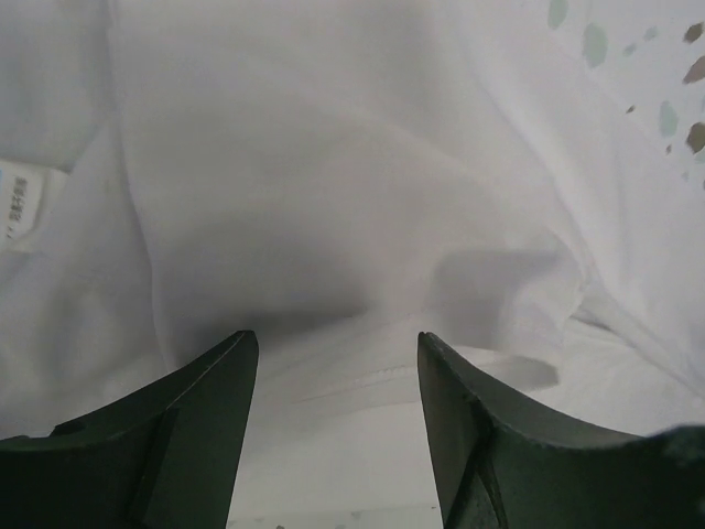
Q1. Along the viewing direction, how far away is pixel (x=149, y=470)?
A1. 70mm or so.

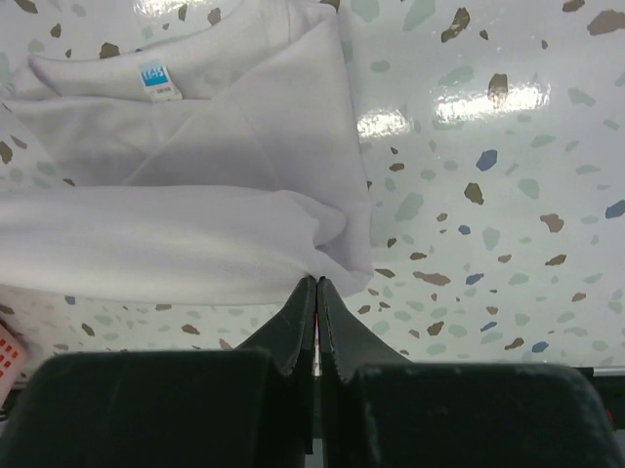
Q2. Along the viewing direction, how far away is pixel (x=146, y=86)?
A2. 264mm or so.

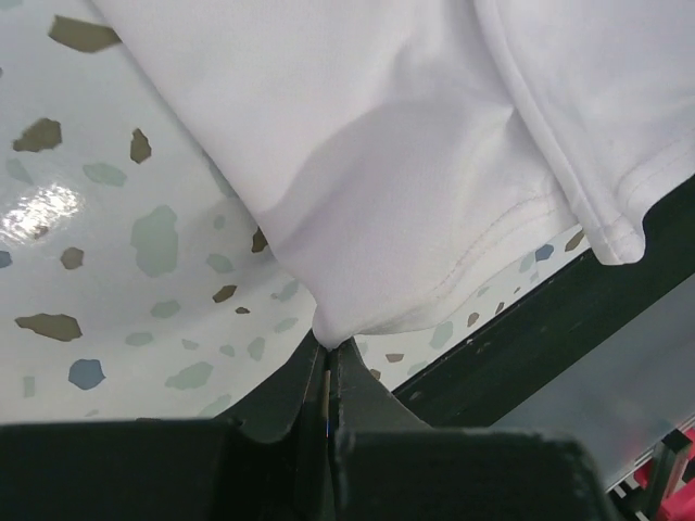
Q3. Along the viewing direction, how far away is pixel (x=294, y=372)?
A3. 98mm or so.

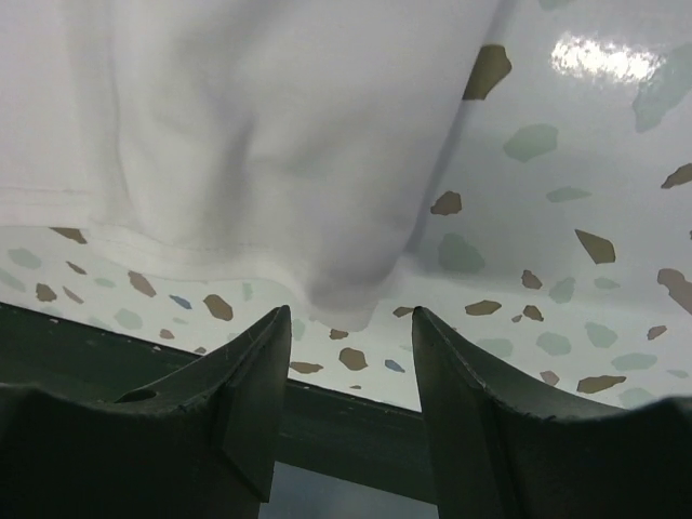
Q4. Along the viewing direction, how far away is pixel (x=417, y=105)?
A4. 113mm or so.

